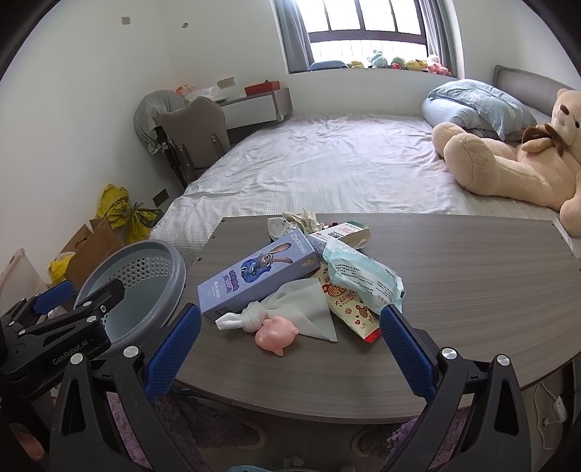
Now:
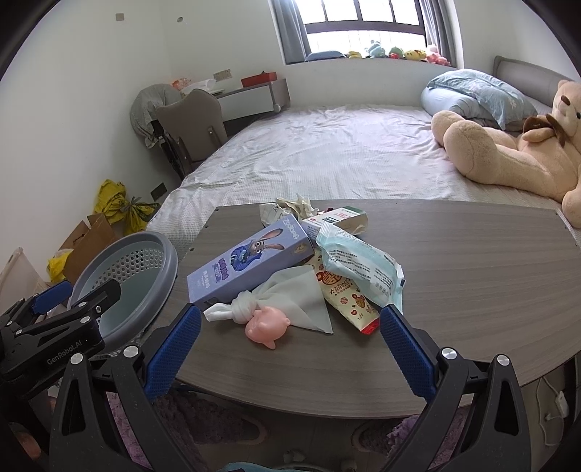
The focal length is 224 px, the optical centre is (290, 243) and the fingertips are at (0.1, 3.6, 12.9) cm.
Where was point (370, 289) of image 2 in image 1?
[372, 301]
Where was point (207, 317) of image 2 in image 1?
[218, 326]
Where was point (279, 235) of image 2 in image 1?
[287, 249]
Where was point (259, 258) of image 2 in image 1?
[269, 271]
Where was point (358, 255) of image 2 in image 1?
[362, 269]
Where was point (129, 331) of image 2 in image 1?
[138, 338]
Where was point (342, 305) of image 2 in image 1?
[347, 316]
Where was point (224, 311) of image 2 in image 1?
[234, 320]
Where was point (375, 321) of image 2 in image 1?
[377, 329]
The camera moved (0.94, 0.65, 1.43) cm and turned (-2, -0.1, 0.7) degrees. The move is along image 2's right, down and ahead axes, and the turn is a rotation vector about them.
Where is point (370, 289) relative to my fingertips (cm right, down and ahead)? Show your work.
Same point in image 1: (372, 301)
Lens distortion: small
Corrected for the turn = (372, 301) rotated by (2, 0.1, -0.7) degrees = (372, 292)
Parallax in y = 292 - 289 = 3 px, too small to triangulate
Depth by eye ≈ 19.2 cm
Right of the camera ≈ 7.3 cm
Down from the camera ≈ 4.2 cm
Offset = (right, down, depth) - fingertips = (7.3, 4.2, 19.2) - (0.1, 3.6, 12.9) = (7.2, 0.6, 6.3) cm
Would the fingertips close on that exact spot? no
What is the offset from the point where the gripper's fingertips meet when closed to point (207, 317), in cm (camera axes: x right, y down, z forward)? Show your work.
Same point in image 1: (218, 326)
Lens distortion: too large to triangulate
Depth by eye ≈ 20.3 cm
Right of the camera ≈ -8.3 cm
Down from the camera ≈ 7.4 cm
Offset = (right, down, depth) - fingertips = (-8.3, 7.4, 20.3) - (0.1, 3.6, 12.9) = (-8.4, 3.8, 7.4) cm
Would the fingertips close on that exact spot? no
